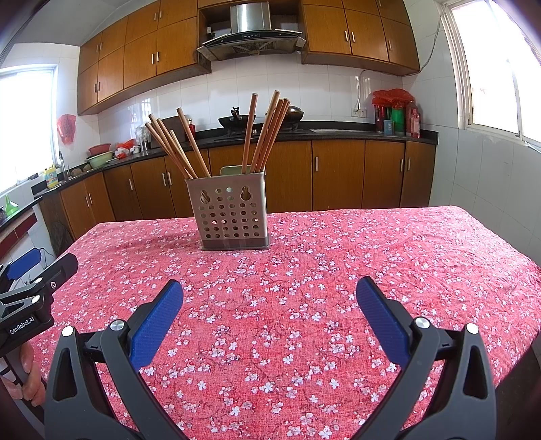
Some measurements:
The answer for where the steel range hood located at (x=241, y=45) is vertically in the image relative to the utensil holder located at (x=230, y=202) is up.
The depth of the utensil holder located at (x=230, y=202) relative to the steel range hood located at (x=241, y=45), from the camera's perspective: closer.
